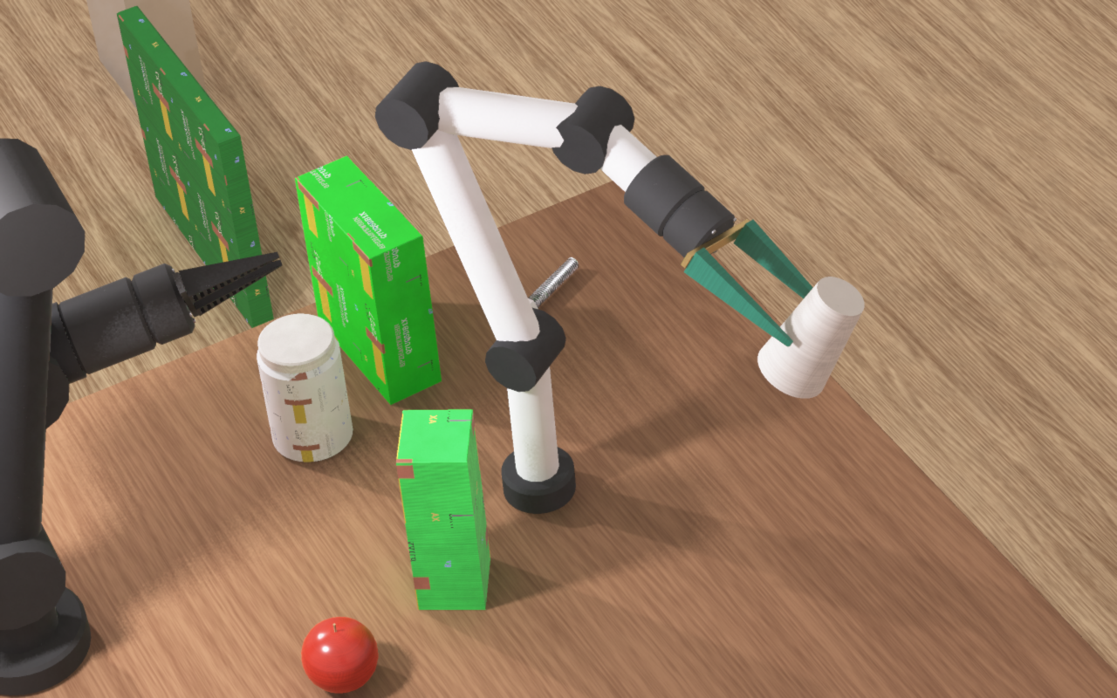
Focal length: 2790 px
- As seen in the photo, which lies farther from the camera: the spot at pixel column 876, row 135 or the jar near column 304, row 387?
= spot at pixel column 876, row 135
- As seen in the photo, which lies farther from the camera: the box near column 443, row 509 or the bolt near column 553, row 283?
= bolt
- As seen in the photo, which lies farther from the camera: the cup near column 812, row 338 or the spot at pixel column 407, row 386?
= spot at pixel column 407, row 386
